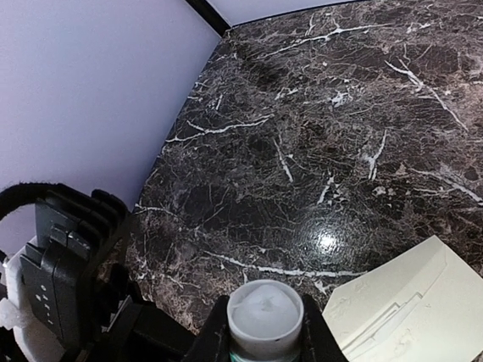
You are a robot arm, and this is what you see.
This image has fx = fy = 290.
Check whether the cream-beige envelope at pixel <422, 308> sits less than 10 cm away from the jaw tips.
No
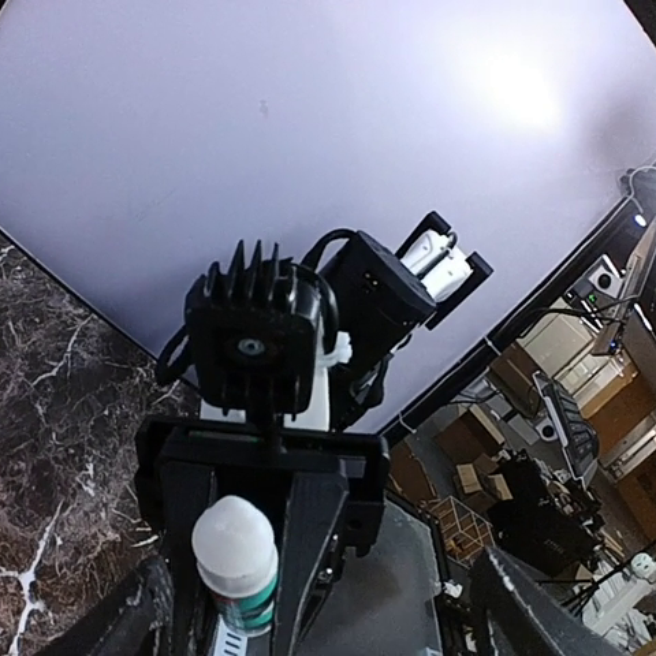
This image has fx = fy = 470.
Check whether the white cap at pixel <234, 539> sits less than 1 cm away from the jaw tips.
No
